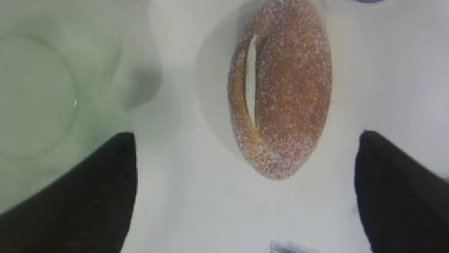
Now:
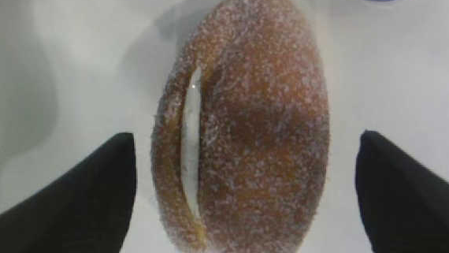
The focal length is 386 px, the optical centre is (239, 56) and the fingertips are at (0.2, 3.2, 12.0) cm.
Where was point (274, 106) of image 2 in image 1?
[297, 54]
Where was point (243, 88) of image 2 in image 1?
[280, 45]
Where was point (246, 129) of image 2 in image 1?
[282, 67]
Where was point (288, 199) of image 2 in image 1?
[306, 106]
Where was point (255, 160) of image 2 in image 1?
[287, 83]
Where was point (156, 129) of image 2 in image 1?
[231, 70]
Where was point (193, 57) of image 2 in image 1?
[251, 31]
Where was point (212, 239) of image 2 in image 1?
[263, 135]
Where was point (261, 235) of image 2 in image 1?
[291, 129]
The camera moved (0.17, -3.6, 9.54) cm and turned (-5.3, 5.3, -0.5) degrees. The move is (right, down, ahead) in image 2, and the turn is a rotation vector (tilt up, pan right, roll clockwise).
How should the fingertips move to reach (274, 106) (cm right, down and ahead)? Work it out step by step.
Same point in image 1: (297, 54)
Lens distortion: small
Without the rotation = (297, 54) rotated by (5.3, -5.3, 0.5) degrees = (261, 19)
Shift in y = 19 - 106 = -87 px
Pixels from centre = 19 - 56 = -37 px
Depth = (focal length * move down - pixels from centre * move ahead) / shift = (386 * (-3.6) - (-37) * 9.54) / (-87) = (-1389.6 - (-352.98)) / (-87) = -1036.62 / (-87) = 11.9 cm
Right of the camera = (x - centre x) * depth / focal length = (274 - 239) * 11.9 / 386 = 1.1 cm
Down from the camera = (y - centre y) * depth / focal length = (106 - 56) * 11.9 / 386 = 1.5 cm
From the fingertips = (right, down, depth) - fingertips = (1.1, 1.5, 11.9) - (0.2, 3.2, 12.0) = (0.9, -1.7, -0.1) cm
Between the fingers? maybe
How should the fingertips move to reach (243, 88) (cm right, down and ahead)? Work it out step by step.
Same point in image 1: (280, 45)
Lens distortion: small
Without the rotation = (280, 45) rotated by (5.3, -5.3, 0.5) degrees = (245, 9)
Shift in y = 9 - 88 = -79 px
Pixels from centre = 9 - 56 = -47 px
Depth = (focal length * move down - pixels from centre * move ahead) / shift = (386 * (-3.6) - (-47) * 9.54) / (-79) = (-1389.6 - (-448.38)) / (-79) = -941.22 / (-79) = 11.9 cm
Right of the camera = (x - centre x) * depth / focal length = (243 - 239) * 11.9 / 386 = 0.1 cm
Down from the camera = (y - centre y) * depth / focal length = (88 - 56) * 11.9 / 386 = 1.0 cm
From the fingertips = (right, down, depth) - fingertips = (0.1, 1.0, 11.9) - (0.2, 3.2, 12.0) = (-0.1, -2.2, -0.1) cm
Between the fingers? no
